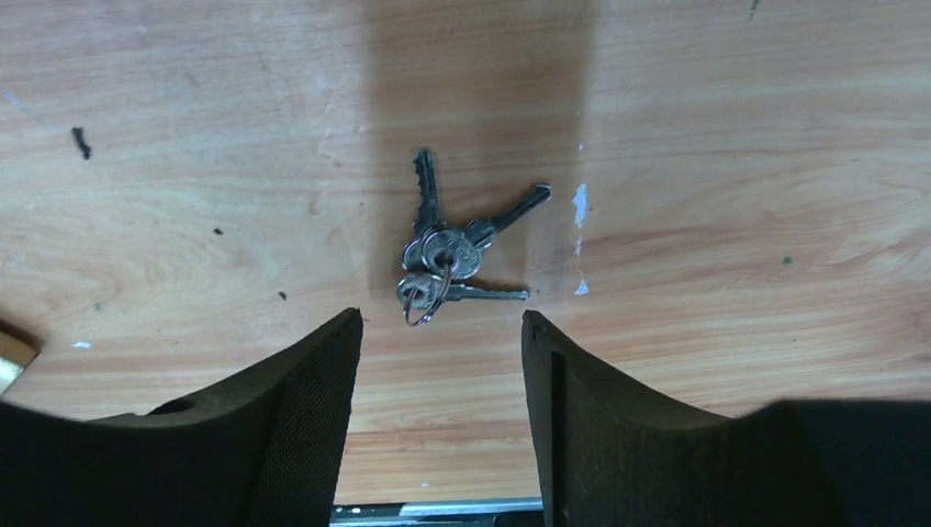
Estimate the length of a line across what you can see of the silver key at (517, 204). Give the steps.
True size ≈ 2.7 cm
Endpoints: (470, 241), (543, 184)
Size in pixels = √((543 - 470)² + (241 - 184)²) = 93 px
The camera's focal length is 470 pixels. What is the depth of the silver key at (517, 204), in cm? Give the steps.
Distance = focal length × true size / size in pixels = 470 × 2.7 / 93 = 13.6 cm
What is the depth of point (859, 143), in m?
0.12
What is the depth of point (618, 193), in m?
0.14
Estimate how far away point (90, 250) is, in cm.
15.1
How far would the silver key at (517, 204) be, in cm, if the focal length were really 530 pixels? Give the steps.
Distance = focal length × true size / size in pixels = 530 × 2.7 / 93 = 15.4 cm
